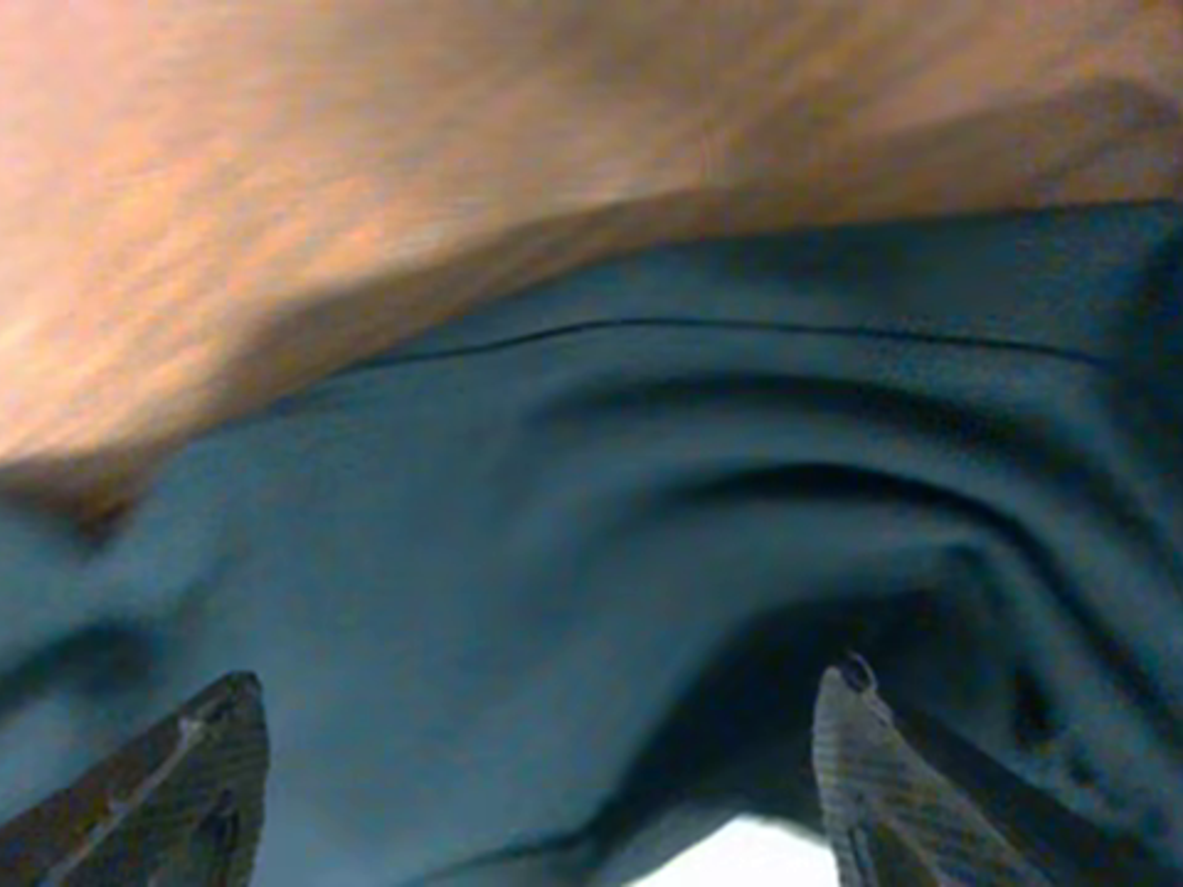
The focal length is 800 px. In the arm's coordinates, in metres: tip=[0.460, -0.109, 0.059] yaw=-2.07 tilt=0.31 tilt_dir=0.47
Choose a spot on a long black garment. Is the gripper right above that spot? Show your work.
Long black garment: at (932, 447)
Where the gripper would land: (624, 534)
Offset right in the picture ~ 0.053 m
Offset up in the picture ~ 0.022 m
Picture right, in the arm's axes = (cos(yaw), sin(yaw)) = (cos(-2.07), sin(-2.07)) = (-0.479, -0.878)
Picture up, in the arm's axes = (-sin(yaw), cos(yaw)) = (0.878, -0.479)
Move = offset right * picture right + offset up * picture up = 0.053 * (-0.479, -0.878) + 0.022 * (0.878, -0.479) = (-0.006, -0.057) m
Target = tip + move = (0.460, -0.109) + (-0.006, -0.057) = (0.454, -0.166) m
Distance to move = sqrt((-0.006)**2 + (-0.057)**2) = 0.057 m
Lined up (within 0.02 m)? 0.057 >= 0.02, so no
